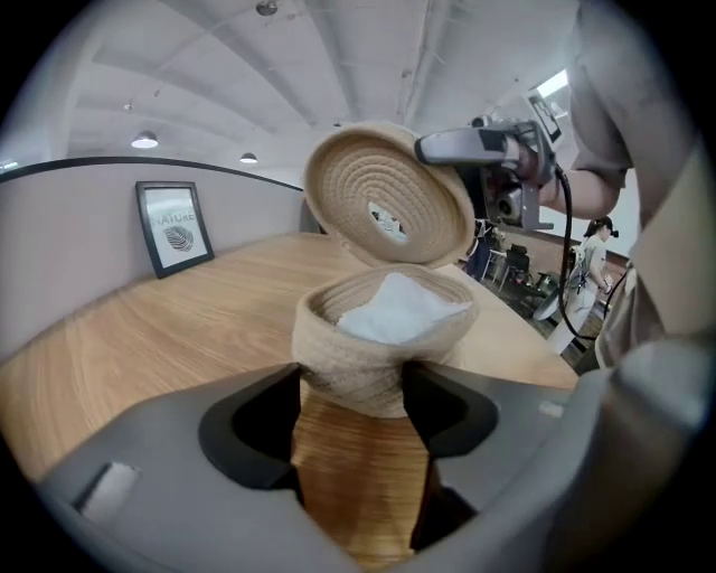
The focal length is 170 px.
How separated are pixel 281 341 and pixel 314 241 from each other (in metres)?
0.60

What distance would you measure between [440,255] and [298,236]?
69.7 centimetres

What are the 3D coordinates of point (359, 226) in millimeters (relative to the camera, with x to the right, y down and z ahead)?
(6, -71, 203)

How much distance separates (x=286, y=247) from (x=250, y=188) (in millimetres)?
274

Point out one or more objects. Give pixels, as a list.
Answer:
- white filling [397,308]

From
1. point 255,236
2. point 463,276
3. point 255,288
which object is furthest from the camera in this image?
point 255,236

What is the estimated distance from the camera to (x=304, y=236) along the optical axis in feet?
2.60

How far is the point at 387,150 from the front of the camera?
5.24 inches

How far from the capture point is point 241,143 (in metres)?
4.39

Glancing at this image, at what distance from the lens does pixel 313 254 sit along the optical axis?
49.7 centimetres

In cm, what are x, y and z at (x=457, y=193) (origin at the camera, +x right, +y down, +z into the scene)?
(10.2, -9.1, 14.1)

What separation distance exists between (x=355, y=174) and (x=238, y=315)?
21.7 centimetres

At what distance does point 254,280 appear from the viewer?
0.941 feet

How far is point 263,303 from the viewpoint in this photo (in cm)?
22.3

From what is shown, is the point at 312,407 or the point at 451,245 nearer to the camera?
the point at 312,407

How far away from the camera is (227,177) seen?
0.39 meters

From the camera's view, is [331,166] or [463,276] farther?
[463,276]

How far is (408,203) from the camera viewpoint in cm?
16.8
